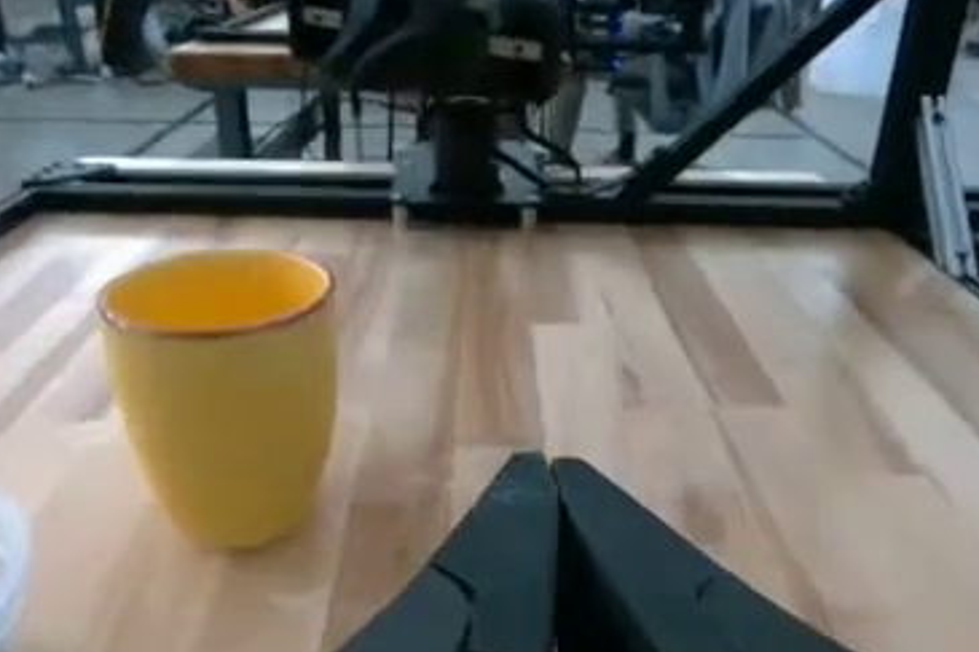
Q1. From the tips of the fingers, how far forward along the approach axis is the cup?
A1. 7.2 inches

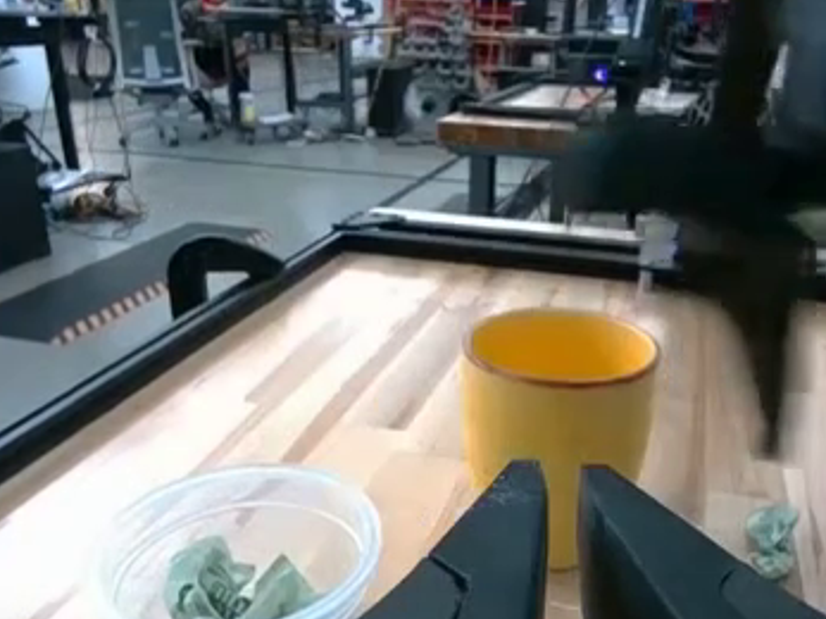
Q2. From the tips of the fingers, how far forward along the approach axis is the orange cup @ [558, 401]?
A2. 7.5 inches

